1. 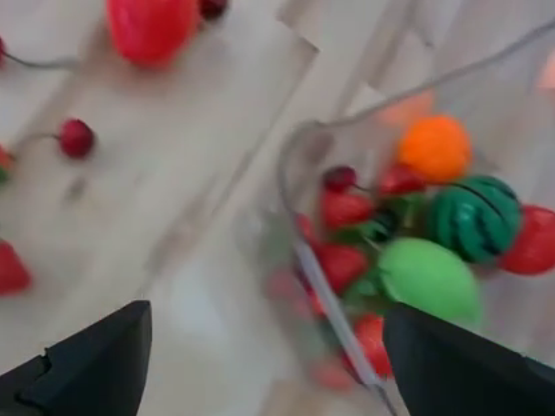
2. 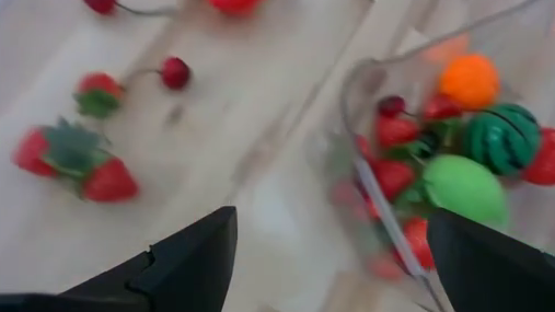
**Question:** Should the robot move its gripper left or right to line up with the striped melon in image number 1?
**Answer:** Right

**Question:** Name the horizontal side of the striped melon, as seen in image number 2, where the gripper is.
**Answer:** Left

